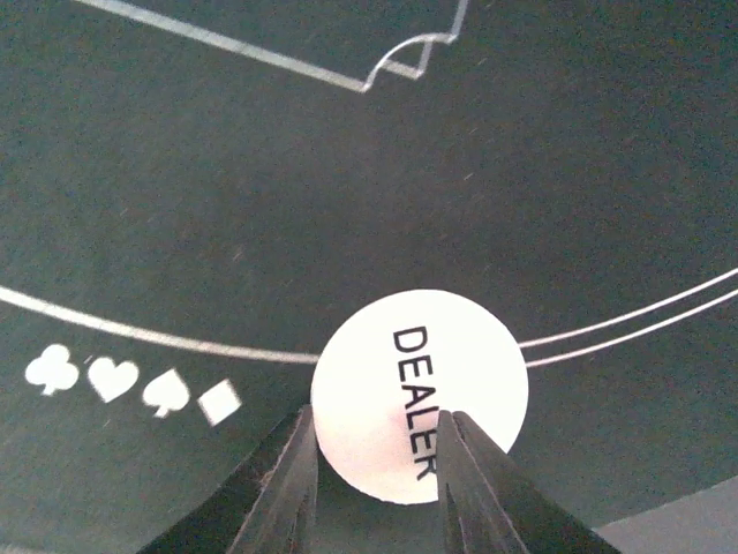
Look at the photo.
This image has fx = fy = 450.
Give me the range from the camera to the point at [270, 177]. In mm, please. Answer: 88
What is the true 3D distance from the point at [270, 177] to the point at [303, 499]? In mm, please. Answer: 60
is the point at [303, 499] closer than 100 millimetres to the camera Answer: yes
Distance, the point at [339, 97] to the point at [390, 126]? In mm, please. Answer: 11
